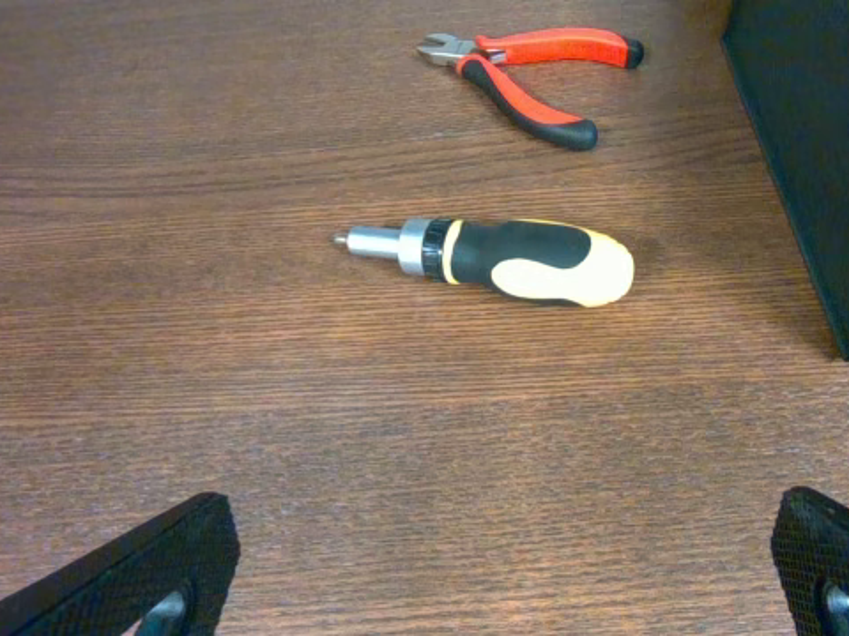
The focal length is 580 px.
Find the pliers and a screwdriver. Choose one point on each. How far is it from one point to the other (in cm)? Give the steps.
Pliers: pixel (549, 45), depth ≈ 28.0 cm
Screwdriver: pixel (545, 262), depth ≈ 19.7 cm
Offset across the image ≈ 11.5 cm
Depth offset = 28.0 - 19.7 = 8.3 cm
Distance = sqrt(offset across the image^2 + depth offset^2) = sqrt(11.5^2 + 8.3^2) = 14.2 cm
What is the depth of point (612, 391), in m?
0.204
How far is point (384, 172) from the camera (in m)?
0.260
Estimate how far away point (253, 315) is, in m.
0.228
